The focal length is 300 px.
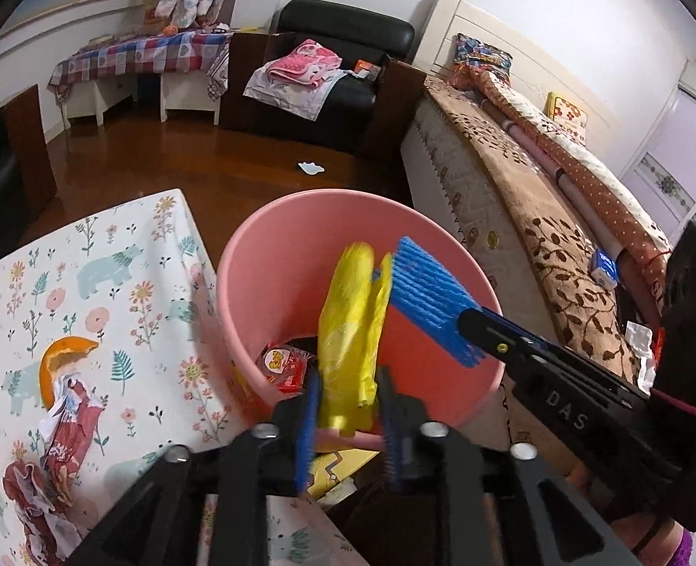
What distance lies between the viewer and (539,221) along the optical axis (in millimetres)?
451

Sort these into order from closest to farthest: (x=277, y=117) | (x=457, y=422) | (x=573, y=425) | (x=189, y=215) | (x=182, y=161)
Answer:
(x=573, y=425) → (x=457, y=422) → (x=189, y=215) → (x=182, y=161) → (x=277, y=117)

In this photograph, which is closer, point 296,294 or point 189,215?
point 189,215

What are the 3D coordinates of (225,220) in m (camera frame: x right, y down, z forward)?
(-0.412, -0.216, 0.927)

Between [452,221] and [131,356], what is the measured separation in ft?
2.507

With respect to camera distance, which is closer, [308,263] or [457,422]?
[457,422]

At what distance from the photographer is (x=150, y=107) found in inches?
53.80

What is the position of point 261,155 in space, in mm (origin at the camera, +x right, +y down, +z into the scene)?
(-388, -574, 1203)

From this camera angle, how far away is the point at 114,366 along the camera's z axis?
147 mm

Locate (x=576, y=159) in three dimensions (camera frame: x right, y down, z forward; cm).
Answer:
(60.6, -34.5, 56.4)

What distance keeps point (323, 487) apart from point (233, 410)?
0.752 ft

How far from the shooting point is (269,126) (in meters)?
1.262

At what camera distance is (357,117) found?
3.961 ft

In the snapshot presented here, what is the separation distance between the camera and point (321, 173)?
1.212 meters

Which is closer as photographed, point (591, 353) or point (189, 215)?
point (189, 215)

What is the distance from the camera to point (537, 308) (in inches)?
15.91

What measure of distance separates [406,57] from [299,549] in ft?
6.508

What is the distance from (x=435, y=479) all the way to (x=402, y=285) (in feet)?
0.399

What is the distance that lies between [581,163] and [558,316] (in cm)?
51.5

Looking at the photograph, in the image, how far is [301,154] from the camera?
1.272 m

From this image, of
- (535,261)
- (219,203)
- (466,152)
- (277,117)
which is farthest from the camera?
(277,117)

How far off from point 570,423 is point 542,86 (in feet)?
7.370

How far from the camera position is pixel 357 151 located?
4.444 ft
